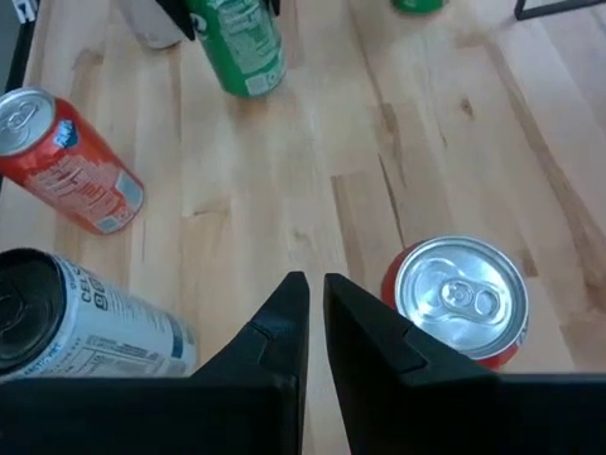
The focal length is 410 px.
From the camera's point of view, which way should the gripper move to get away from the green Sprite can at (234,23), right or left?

right

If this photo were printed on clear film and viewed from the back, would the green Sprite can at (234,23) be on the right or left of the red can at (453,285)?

right

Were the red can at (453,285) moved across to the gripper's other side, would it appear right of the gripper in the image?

no

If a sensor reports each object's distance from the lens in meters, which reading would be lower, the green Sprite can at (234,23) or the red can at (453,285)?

the red can

